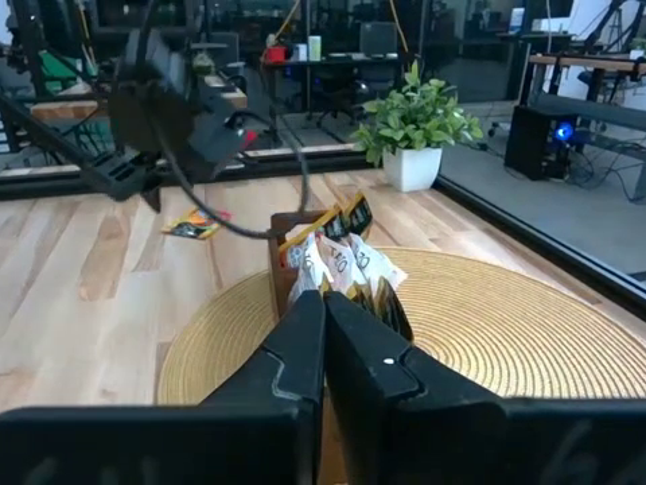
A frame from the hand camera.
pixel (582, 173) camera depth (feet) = 10.8
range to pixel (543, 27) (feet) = 12.2
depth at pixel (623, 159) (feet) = 11.1
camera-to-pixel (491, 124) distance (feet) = 13.5
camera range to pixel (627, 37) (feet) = 10.2
